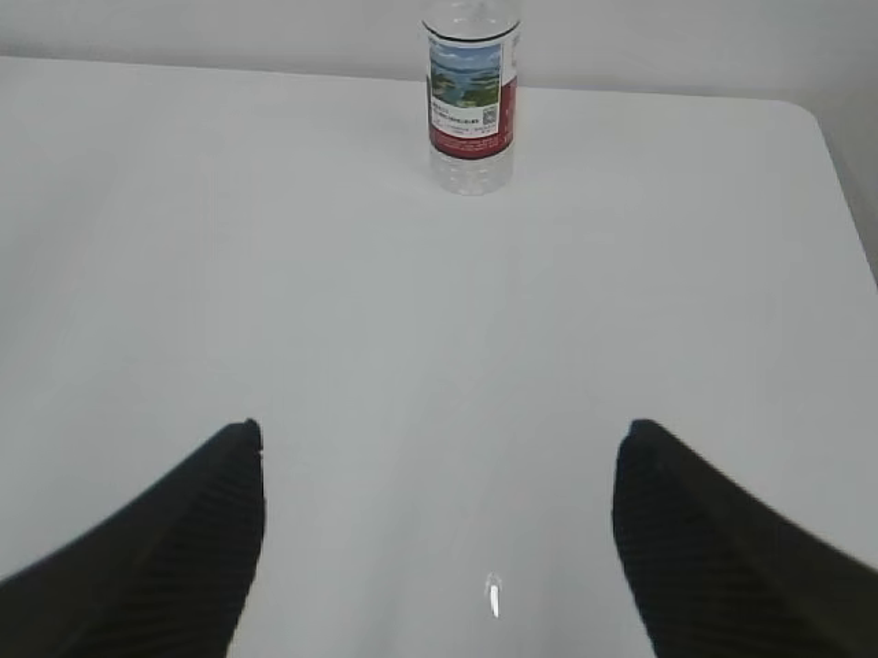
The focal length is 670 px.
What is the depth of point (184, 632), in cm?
8.6
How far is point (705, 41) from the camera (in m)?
0.555
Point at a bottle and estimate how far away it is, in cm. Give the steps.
Position in the image: (471, 33)
Edge pixels: (428, 97), (515, 97)
Span in the image = 515 - 428 = 87 px
Physical span ≈ 5.8 cm
Depth = focal length × physical span / span in the image = 670 × 5.8 / 87 = 44.7 cm
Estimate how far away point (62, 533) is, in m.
0.345
